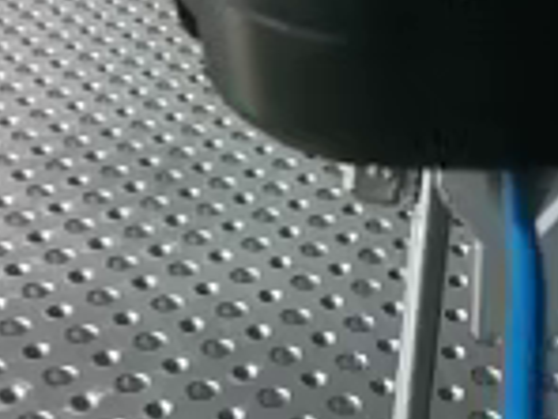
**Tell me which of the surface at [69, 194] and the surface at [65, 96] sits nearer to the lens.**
The surface at [69, 194].

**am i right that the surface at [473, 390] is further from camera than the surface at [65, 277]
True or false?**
False.

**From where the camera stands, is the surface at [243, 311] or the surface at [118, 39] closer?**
The surface at [243, 311].

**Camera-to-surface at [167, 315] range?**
358 millimeters.

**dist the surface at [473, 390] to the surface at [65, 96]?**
241 millimeters.

